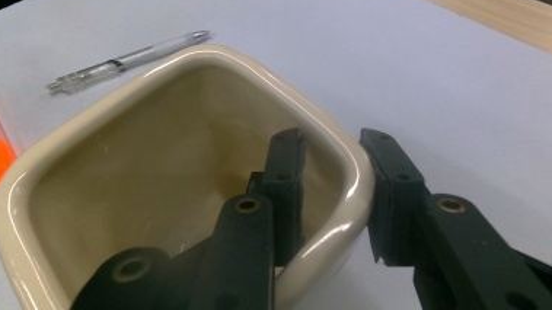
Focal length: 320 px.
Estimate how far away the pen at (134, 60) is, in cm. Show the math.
Actual span ≈ 14.8 cm
Edges: (50, 90), (209, 34)
Span in pixels = √((209 - 50)² + (90 - 34)²) = 169 px
Distance = focal length × actual span / span in pixels = 320 × 14.8 / 169 = 28.0 cm
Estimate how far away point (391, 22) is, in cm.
30.1
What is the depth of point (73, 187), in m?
0.083
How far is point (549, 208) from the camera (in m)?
0.197
